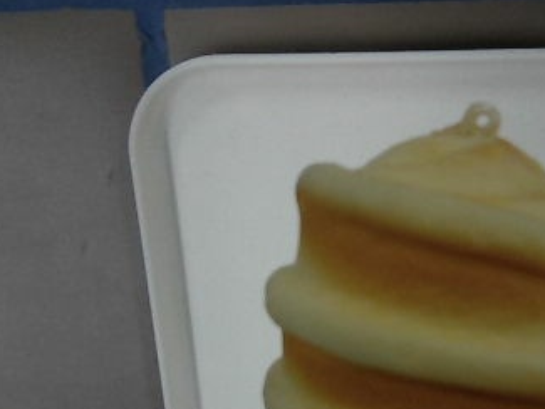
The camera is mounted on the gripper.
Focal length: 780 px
Q: depth check: the spot at pixel x=342, y=61 vs the spot at pixel x=488, y=331, which is farther
A: the spot at pixel x=342, y=61
Q: depth check: the spot at pixel x=445, y=166 vs the spot at pixel x=98, y=287, which is farther
A: the spot at pixel x=98, y=287
Q: Not the pixel distance, the real one: how far is the spot at pixel x=98, y=287 from the spot at pixel x=399, y=274?
A: 21.6 centimetres
Q: How much distance separates the camera from the spot at pixel x=519, y=170?
A: 13.1 centimetres
Q: Distance of the spot at pixel x=460, y=193 from the lens?
A: 12.4 centimetres
